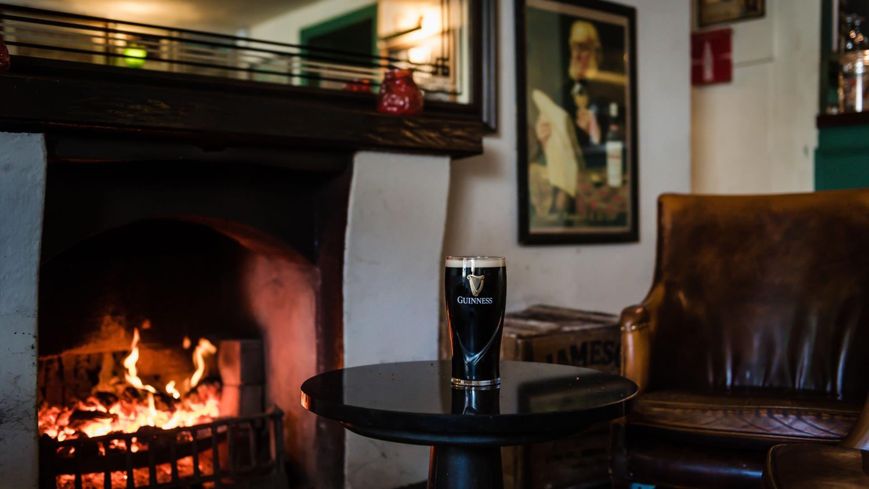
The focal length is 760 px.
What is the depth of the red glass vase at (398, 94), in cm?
211.5
